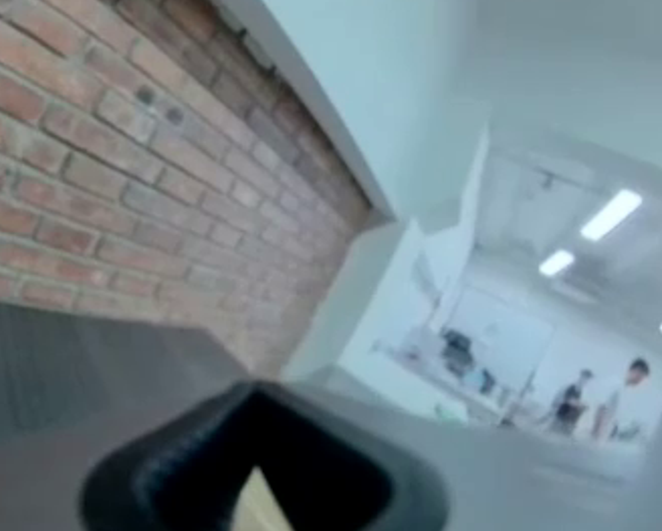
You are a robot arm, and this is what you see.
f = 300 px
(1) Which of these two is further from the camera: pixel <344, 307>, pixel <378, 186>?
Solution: Pixel <344, 307>
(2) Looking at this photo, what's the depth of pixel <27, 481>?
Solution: About 160 mm
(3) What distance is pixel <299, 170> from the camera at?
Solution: About 841 mm
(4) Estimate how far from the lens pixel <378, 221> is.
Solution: About 1372 mm
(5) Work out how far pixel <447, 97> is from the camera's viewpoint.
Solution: About 1334 mm
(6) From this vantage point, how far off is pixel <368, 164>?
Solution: About 908 mm
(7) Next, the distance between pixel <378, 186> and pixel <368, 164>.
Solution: About 166 mm
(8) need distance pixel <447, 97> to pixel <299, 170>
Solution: About 966 mm
